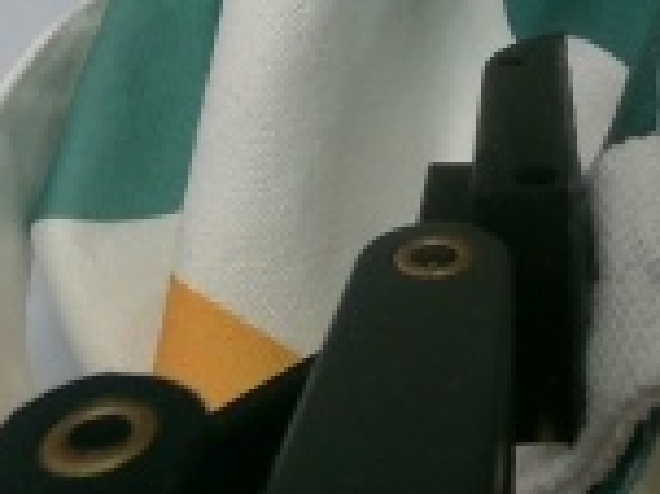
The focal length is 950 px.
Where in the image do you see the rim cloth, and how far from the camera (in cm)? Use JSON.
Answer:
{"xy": [653, 251], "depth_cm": 9.1}

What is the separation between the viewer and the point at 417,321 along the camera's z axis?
0.071m

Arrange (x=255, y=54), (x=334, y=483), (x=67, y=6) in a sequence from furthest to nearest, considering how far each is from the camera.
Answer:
(x=67, y=6), (x=255, y=54), (x=334, y=483)

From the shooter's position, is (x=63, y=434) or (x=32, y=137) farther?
(x=32, y=137)

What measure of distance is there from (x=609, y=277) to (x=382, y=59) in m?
0.086

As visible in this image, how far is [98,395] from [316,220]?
3.31 inches

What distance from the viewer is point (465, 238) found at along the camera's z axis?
0.080m

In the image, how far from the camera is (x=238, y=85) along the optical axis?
5.87 inches

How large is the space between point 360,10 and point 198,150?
37mm

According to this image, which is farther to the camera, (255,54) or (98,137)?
(98,137)

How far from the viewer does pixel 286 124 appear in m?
0.149

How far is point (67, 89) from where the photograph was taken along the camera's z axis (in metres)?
0.215

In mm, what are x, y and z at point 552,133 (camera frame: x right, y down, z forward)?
(21, -11, 90)

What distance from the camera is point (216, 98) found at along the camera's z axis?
150 millimetres

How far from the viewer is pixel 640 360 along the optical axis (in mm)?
84

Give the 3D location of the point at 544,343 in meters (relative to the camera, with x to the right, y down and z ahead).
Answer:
(0.019, 0.009, 0.085)

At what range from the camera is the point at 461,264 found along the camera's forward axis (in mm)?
77

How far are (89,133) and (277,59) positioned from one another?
0.057 meters
